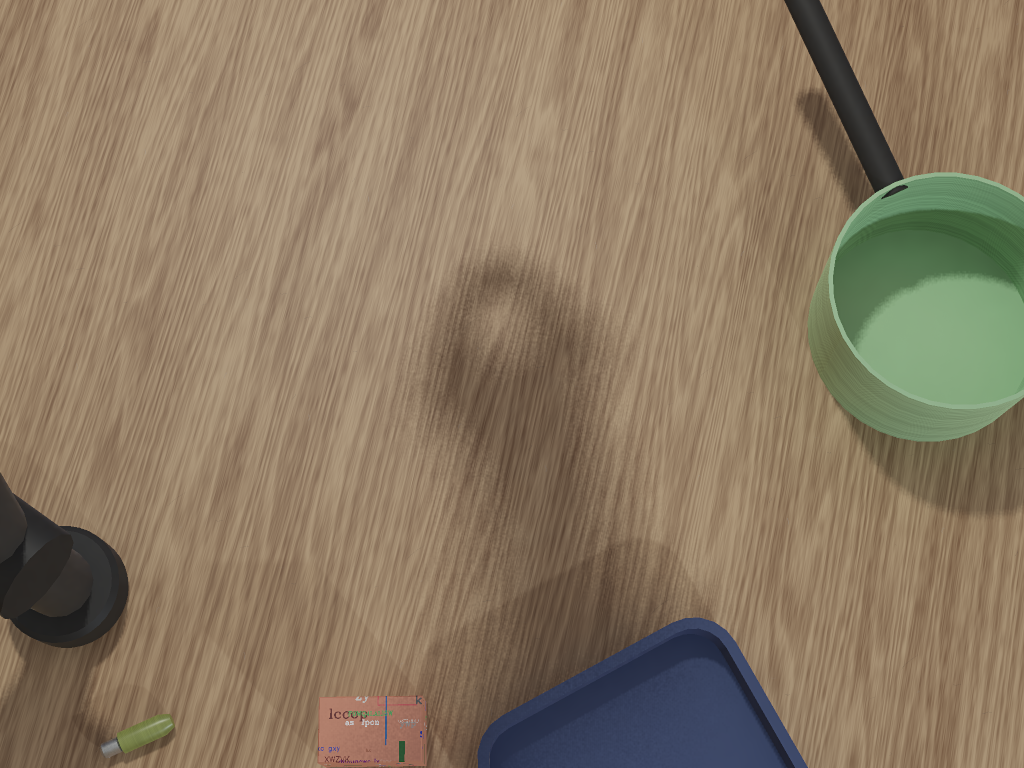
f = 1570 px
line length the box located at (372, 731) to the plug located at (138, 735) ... 6.5 in
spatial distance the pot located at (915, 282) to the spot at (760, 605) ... 10.6 in
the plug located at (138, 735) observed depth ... 41.6 in
